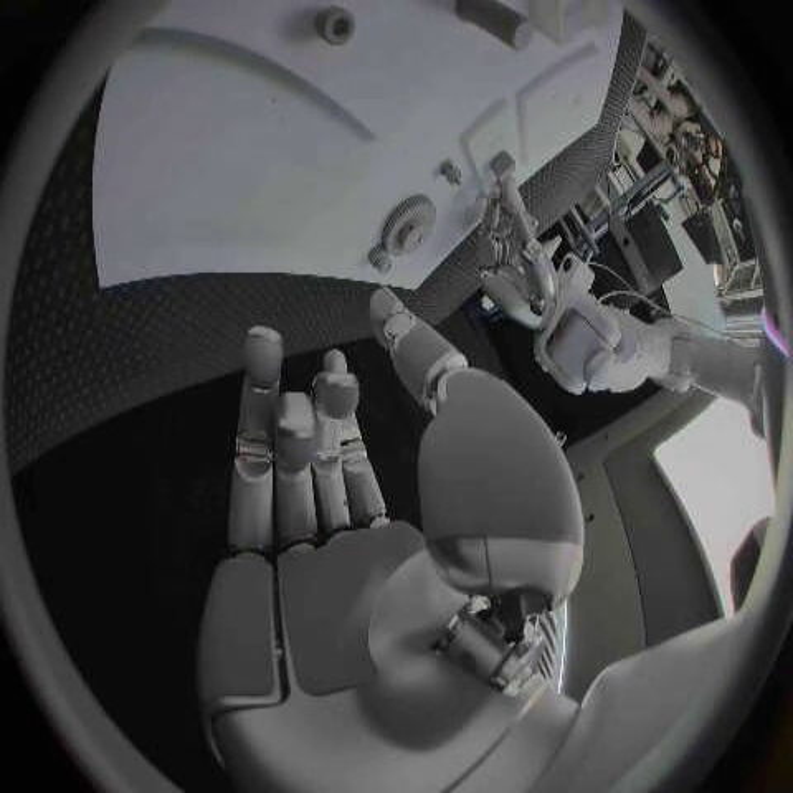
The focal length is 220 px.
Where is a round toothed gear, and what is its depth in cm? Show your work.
Location: (412, 222)
Edges: (384, 249), (432, 201)
Size in pixels = sqrt((432 - 384)^2 + (249 - 201)^2) = 68 px
Real size ≈ 6.0 cm
Depth = focal length * real size / size in pixels = 220 * 6.0 / 68 = 19.4 cm
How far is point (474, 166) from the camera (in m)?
0.166
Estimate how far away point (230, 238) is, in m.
0.105
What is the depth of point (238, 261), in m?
0.123
